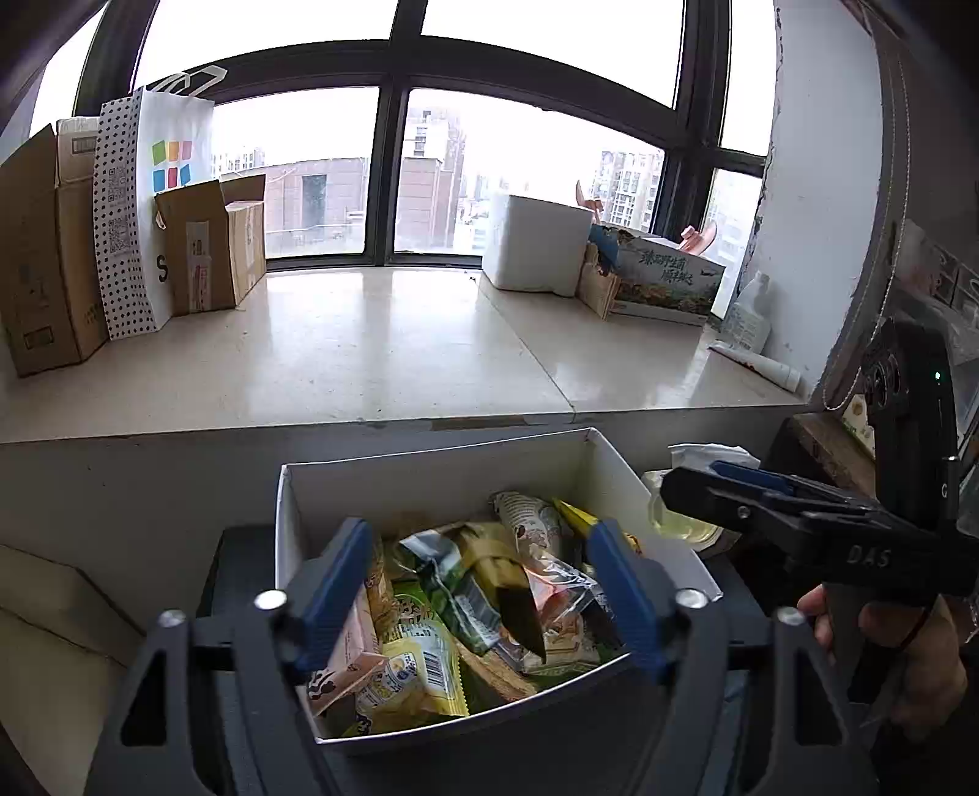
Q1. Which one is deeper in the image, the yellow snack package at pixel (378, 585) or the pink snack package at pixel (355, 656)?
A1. yellow snack package

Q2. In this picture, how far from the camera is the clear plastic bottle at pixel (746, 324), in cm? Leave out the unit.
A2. 60.3

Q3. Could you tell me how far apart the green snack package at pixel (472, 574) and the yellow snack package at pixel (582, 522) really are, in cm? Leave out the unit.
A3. 10.9

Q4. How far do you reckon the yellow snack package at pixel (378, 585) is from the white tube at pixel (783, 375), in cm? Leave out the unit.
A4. 73.1

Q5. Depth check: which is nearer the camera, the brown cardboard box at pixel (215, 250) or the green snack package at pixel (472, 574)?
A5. green snack package

